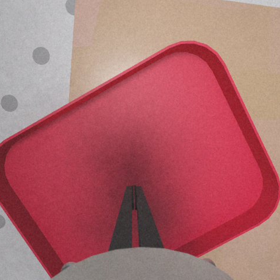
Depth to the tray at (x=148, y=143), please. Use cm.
~18.5 cm
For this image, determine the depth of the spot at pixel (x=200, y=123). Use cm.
~18.5 cm
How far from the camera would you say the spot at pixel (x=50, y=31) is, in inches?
~6.8 in
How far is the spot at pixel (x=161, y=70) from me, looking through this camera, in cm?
~17.7 cm
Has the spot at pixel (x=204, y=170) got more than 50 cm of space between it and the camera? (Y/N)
N
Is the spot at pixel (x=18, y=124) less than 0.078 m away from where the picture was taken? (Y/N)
N
